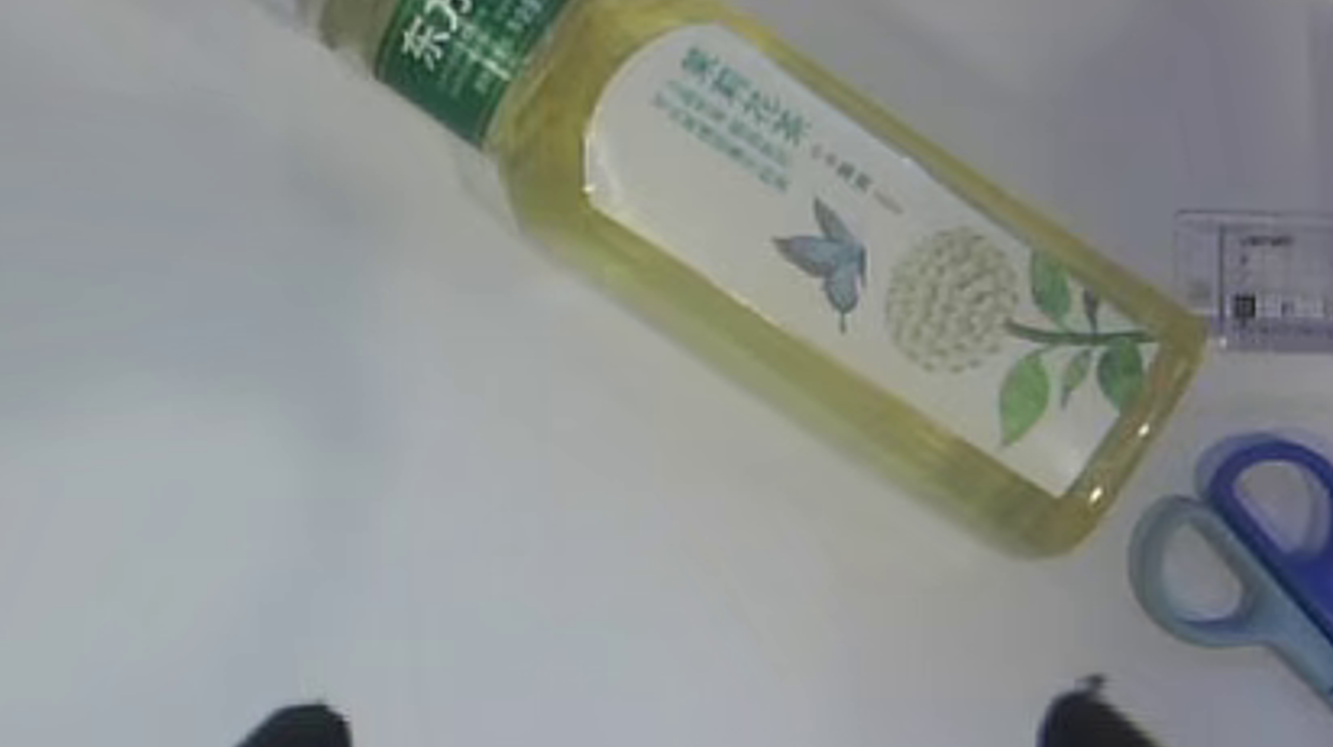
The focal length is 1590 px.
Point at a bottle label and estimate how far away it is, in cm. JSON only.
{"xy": [719, 156], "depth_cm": 31.0}
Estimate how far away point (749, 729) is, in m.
0.36
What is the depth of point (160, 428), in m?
0.36
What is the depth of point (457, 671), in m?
0.36
